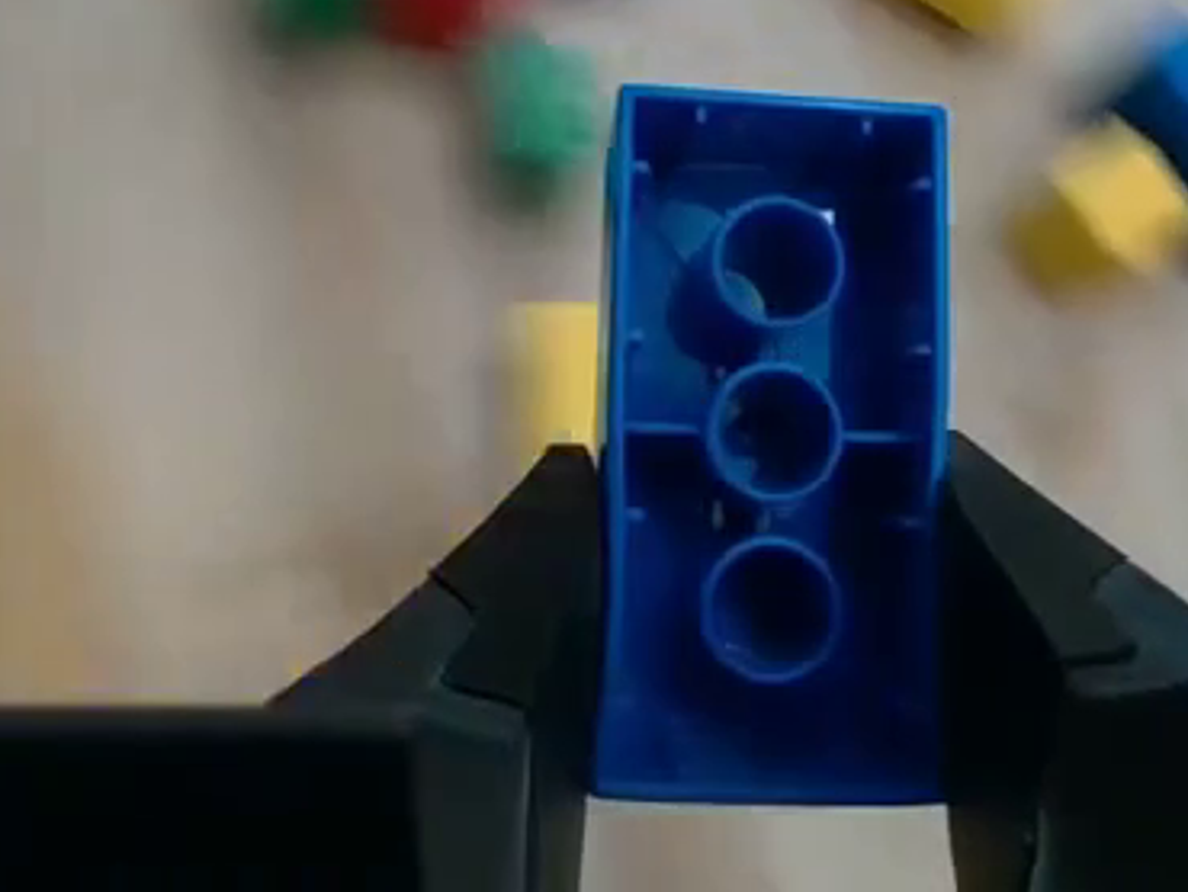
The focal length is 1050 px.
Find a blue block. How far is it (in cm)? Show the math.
Position in the image: (736, 399)
Edge pixels: (765, 800), (784, 98)
Apparent span = √((784 − 765)² + (800 − 98)²) = 702 px
Actual span ≈ 6.3 cm
Depth = focal length × actual span ÷ apparent span = 1050 × 6.3 ÷ 702 = 9.4 cm
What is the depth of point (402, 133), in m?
0.27
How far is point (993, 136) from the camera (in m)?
0.30
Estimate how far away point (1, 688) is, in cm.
21.8
